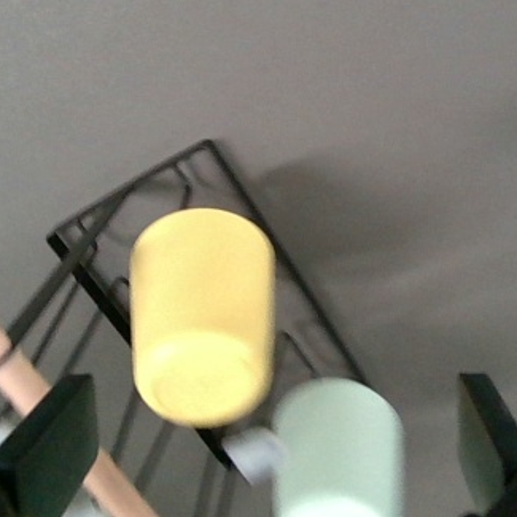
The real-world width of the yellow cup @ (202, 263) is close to 0.07 m.
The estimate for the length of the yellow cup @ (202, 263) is 0.12 m.
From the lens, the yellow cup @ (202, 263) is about 0.31 m away.
